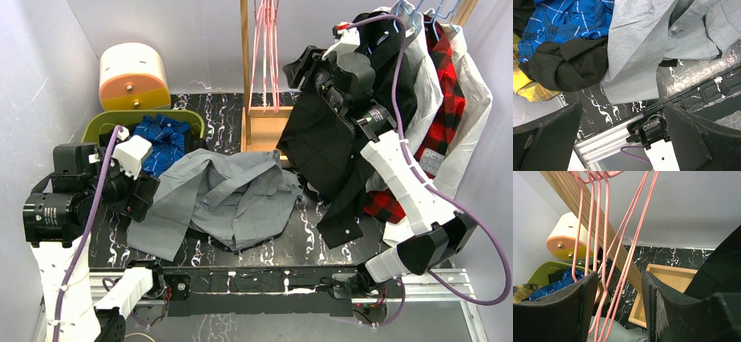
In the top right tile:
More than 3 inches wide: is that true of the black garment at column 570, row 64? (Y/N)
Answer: Y
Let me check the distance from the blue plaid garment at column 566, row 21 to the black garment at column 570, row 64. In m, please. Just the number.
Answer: 0.157
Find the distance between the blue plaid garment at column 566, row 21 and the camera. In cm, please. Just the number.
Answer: 36.0
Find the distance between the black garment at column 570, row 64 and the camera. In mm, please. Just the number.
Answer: 276
